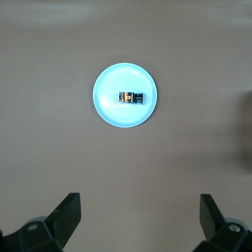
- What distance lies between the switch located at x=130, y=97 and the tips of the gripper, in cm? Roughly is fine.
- 44 centimetres
